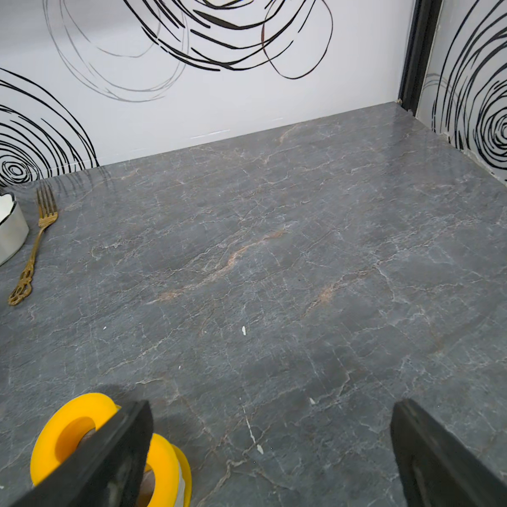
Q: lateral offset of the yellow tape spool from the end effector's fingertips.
left: 5.3 inches
